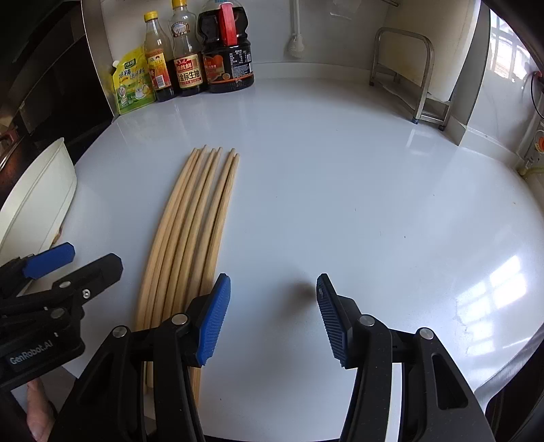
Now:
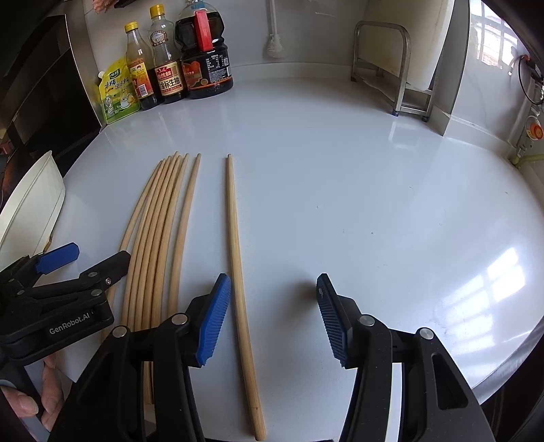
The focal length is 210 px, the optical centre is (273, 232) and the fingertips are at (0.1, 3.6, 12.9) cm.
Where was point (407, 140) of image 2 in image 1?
[423, 147]
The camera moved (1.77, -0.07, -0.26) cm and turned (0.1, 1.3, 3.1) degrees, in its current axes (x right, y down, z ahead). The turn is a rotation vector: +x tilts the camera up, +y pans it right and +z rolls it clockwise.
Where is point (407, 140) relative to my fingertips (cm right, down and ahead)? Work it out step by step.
In image 1: (423, 147)
Lens distortion: too large to triangulate
Depth ≈ 22.4 cm
Right of the camera ≈ 18.4 cm
Down from the camera ≈ -12.6 cm
From the fingertips = (right, down, depth) − fingertips = (18.4, -12.6, 22.4) − (0.1, 3.6, 12.9) = (18.3, -16.2, 9.5) cm
If I closed now, would that point be between the fingertips? no
